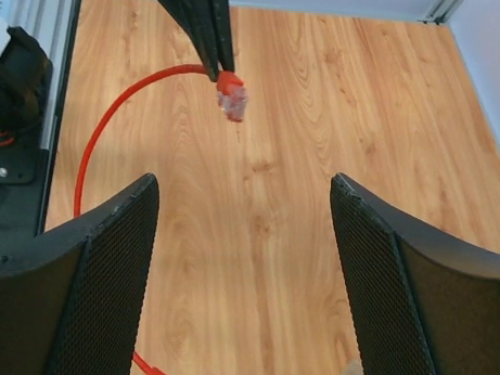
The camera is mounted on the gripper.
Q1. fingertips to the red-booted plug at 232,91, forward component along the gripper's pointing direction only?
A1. 0.051 m

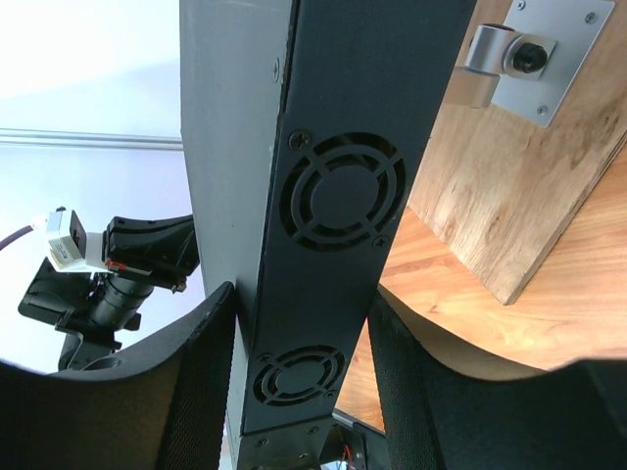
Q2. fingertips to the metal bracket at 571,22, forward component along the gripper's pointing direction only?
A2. 0.256 m

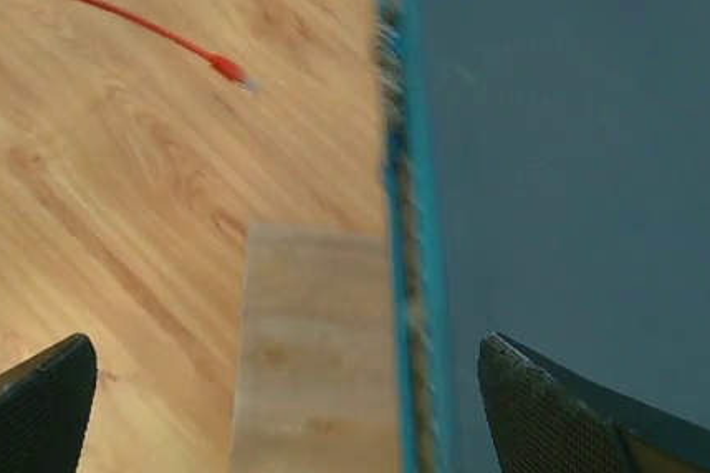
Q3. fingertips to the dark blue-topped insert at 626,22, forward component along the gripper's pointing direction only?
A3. 0.174 m

